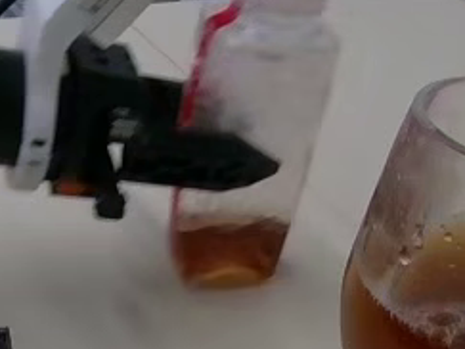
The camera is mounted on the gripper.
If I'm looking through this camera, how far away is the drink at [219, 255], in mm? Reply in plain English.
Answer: The depth of the drink at [219, 255] is 375 mm.
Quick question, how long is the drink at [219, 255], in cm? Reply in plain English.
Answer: In the real world, the longest dimension of the drink at [219, 255] is about 5 cm.
